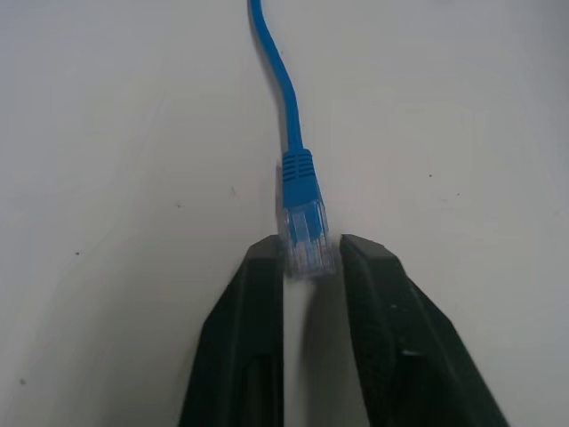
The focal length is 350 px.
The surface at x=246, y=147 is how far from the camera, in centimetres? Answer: About 11.5 cm.
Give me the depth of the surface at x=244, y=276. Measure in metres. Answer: About 0.075 m from the camera.
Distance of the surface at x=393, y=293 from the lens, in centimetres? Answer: The depth is 6.9 cm.
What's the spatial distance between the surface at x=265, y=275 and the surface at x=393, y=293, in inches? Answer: About 1.0 in apart.
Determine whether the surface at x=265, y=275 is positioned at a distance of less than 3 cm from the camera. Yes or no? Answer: No.
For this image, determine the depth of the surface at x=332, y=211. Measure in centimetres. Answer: 10.7 cm or so.
